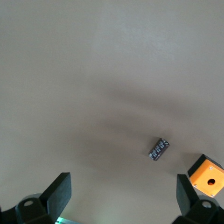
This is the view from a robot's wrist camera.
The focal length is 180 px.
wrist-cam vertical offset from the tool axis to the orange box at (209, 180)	17 cm down.
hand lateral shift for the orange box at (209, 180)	21 cm to the right.
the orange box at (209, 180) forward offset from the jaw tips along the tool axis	31 cm.
